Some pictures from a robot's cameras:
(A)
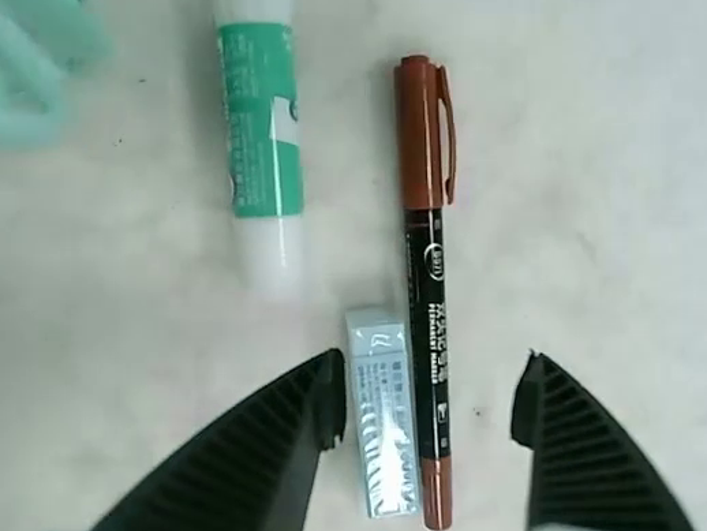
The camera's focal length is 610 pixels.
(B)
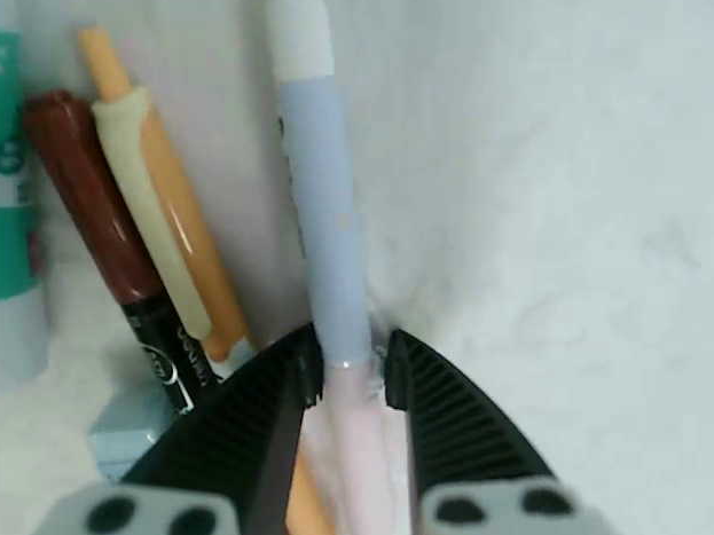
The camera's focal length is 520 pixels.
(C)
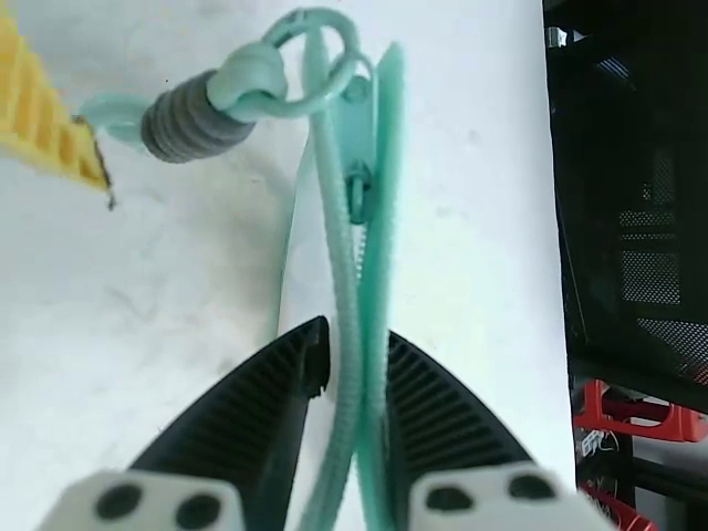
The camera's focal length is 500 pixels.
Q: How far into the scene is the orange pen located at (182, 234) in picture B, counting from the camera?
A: ~13.2 cm
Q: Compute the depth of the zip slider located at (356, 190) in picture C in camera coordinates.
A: ~11.8 cm
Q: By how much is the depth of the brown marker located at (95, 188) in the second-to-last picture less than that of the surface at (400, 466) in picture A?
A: 5.2 cm
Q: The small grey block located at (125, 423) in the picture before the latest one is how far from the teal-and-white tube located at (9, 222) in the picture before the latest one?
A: ~6.2 cm
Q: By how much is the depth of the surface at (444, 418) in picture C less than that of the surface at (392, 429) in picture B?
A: 5.7 cm
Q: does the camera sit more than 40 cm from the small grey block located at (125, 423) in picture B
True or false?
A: false
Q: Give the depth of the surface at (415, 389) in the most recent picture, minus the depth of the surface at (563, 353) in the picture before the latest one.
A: -4.5 cm
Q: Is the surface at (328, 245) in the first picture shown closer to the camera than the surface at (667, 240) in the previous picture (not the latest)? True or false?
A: false
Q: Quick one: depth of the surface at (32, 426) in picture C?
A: ~21.1 cm
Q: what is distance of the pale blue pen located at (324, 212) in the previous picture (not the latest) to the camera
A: ~11.5 cm
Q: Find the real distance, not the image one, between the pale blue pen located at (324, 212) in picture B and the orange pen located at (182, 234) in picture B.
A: ~4.1 cm
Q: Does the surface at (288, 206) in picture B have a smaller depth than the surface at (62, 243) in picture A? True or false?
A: true
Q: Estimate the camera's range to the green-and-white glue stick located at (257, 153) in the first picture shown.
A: ~16.2 cm
